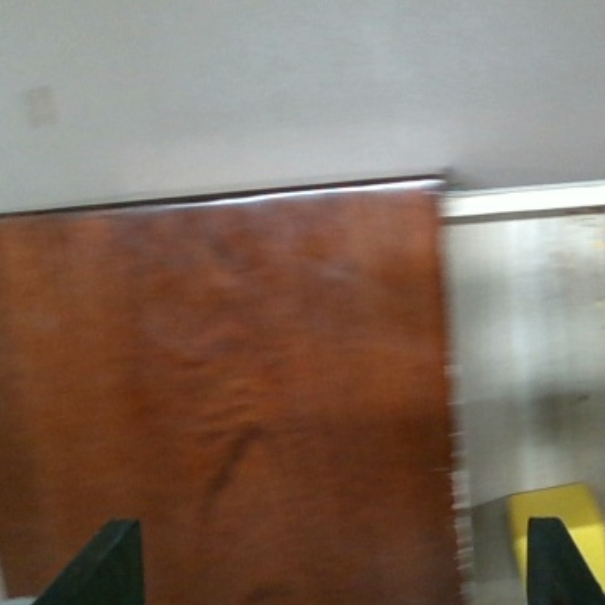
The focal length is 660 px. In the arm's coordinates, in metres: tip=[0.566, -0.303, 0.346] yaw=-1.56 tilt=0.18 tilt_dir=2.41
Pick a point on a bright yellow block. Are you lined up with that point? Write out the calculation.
Bright yellow block: pixel (570, 502)
Going straight down, the gripper lands at: (391, 350)
Gap right in the picture ≈ 0.097 m
Gap up in the picture ≈ -0.113 m
Picture right, in the arm's axes = (cos(yaw), sin(yaw)) = (cos(-1.56), sin(-1.56)) = (0.011, -1.000)
Picture up, in the arm's axes = (-sin(yaw), cos(yaw)) = (1.000, 0.011)
Move = gap right × picture right + gap up × picture up = 0.097 × (0.011, -1.000) + (-0.113) × (1.000, 0.011) = (-0.112, -0.098) m
New position = tip + move = (0.566, -0.303) + (-0.112, -0.098) = (0.454, -0.401) m
Distance to move = √((-0.112)² + (-0.098)²) = 0.149 m
Lined up (within 0.02 m)? 0.149 ≥ 0.02, so no
